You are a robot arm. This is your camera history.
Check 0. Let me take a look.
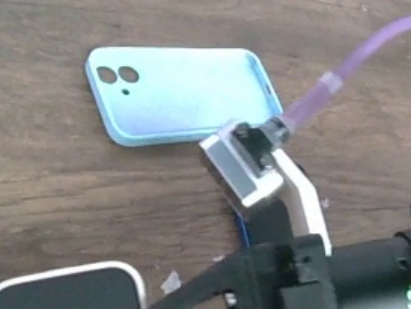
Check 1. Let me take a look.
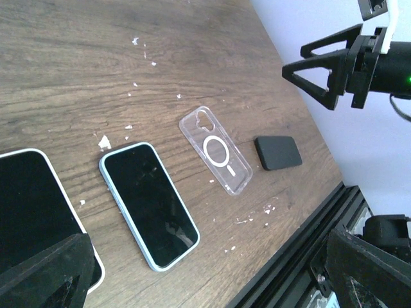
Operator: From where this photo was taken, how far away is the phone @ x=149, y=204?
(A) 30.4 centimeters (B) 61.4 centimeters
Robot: (A) 30.4 centimeters
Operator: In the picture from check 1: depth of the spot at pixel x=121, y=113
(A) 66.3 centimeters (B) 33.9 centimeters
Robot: (B) 33.9 centimeters
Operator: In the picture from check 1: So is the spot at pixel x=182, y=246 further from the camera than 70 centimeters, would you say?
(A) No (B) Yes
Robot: (A) No
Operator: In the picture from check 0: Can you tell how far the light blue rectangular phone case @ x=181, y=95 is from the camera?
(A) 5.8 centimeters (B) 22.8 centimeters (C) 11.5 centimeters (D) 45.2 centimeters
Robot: (D) 45.2 centimeters
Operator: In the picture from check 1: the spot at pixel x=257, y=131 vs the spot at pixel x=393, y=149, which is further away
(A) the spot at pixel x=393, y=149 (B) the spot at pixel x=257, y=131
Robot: (A) the spot at pixel x=393, y=149
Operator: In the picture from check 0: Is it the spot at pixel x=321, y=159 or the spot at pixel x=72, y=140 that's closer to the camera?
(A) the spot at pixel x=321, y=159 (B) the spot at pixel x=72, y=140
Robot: (B) the spot at pixel x=72, y=140
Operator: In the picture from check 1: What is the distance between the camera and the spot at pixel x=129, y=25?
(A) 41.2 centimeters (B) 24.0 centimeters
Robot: (A) 41.2 centimeters
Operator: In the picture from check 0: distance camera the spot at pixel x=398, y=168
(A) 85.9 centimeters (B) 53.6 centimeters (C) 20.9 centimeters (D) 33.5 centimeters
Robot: (B) 53.6 centimeters
